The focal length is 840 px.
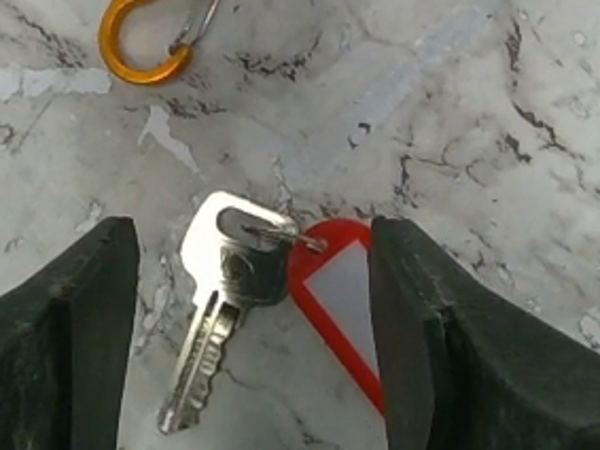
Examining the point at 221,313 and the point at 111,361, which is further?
the point at 221,313

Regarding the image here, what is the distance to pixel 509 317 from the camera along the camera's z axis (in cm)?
9.9

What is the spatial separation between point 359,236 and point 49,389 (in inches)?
3.54

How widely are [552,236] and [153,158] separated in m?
0.086

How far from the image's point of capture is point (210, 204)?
18.1cm

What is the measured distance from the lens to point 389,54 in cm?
17.3

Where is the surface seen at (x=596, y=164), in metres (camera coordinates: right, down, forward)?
(0.059, -0.012, 0.165)

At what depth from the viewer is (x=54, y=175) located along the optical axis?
0.621ft

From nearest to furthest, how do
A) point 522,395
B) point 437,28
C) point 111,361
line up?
point 522,395, point 111,361, point 437,28

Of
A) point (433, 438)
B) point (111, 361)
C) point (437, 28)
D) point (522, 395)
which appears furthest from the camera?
point (437, 28)

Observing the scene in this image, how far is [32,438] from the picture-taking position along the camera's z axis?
8.9 cm

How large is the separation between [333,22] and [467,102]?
0.109 feet

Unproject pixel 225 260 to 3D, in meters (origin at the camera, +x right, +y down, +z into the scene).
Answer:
(-0.016, 0.007, 0.180)

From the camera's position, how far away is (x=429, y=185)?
0.172 meters

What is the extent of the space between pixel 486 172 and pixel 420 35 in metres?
0.032

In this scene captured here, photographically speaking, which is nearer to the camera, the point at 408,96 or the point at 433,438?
the point at 433,438

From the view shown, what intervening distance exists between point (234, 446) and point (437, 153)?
0.074m

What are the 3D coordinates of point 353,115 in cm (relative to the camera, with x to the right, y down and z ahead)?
(1.1, -2.3, 17.5)

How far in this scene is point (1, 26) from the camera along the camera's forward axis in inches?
7.57

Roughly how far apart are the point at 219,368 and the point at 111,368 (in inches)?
2.25

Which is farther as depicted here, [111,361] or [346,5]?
[346,5]

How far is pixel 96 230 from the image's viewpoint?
137mm

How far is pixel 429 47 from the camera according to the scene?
0.172 metres
